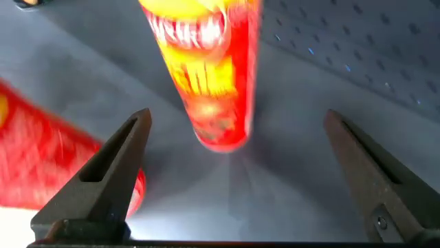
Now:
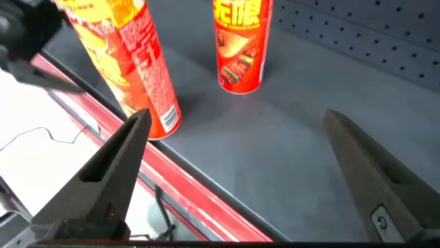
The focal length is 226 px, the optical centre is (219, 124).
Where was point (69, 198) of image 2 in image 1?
on the gripper
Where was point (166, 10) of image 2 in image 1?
[132, 22]
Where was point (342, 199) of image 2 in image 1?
out of view
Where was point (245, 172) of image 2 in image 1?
out of view
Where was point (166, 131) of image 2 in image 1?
hidden
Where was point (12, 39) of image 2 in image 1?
out of view
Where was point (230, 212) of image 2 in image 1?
out of view
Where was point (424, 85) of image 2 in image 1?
out of view
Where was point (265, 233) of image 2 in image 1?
out of view
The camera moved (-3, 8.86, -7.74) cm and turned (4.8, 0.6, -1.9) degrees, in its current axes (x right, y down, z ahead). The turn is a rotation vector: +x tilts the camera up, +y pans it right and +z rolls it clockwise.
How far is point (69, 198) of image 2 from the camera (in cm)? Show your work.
Match in image 1: it moves with the camera, so can't triangulate
Depth by eye: about 6.8 cm
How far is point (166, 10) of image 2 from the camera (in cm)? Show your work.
Match in image 1: (132, 22)
Lens distortion: small
Corrected for the turn = (132, 22) rotated by (-4.8, -0.6, 1.9) degrees = (135, 41)
Shift in x = 135 - 166 = -31 px
Pixels from centre = 135 - 219 = -84 px
Depth = (focal length * move right - pixels from centre * move ahead) / shift = (226 * (-3) - (-84) * (-7.74)) / (-31) = (-678 - 650.16) / (-31) = -1328.16 / (-31) = 42.8 cm
